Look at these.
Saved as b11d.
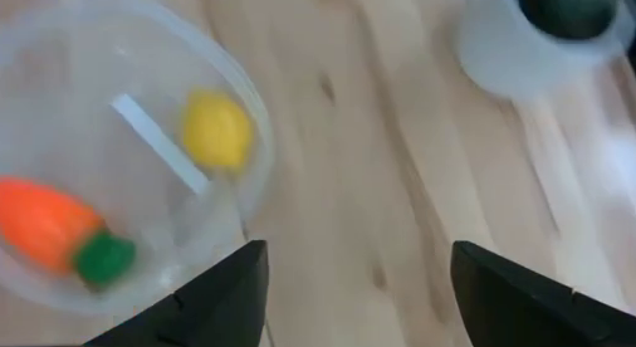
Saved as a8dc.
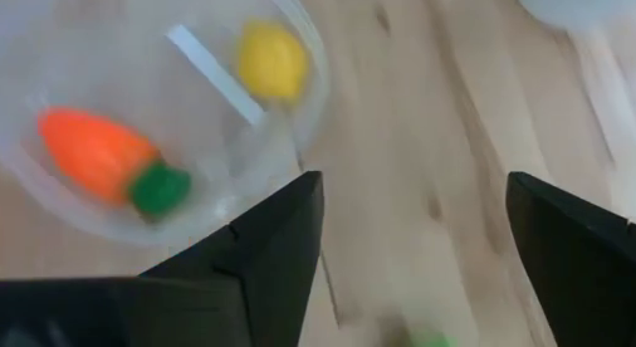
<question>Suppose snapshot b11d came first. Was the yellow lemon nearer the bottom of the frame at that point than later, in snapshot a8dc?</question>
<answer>yes</answer>
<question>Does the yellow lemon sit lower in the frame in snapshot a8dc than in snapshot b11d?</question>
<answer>no</answer>
